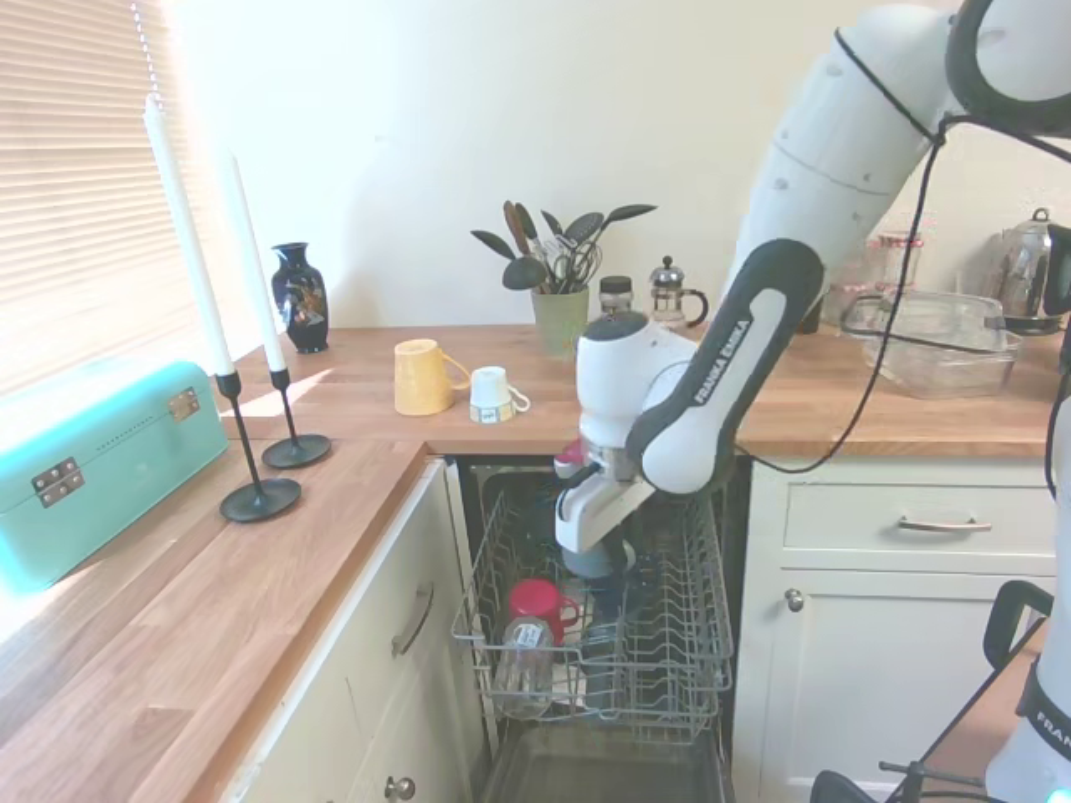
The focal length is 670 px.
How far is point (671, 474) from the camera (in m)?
0.618
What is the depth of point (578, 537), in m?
0.749
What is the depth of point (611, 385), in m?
0.687
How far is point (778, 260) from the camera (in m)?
0.529
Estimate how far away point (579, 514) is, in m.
0.736
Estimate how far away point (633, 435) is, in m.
0.724
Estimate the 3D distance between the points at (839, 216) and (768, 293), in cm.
7.9
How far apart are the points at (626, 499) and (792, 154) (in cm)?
42.2
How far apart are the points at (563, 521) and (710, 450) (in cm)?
21.8
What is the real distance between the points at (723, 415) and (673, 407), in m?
0.044
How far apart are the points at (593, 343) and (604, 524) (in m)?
0.227
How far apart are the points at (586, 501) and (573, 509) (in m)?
0.017
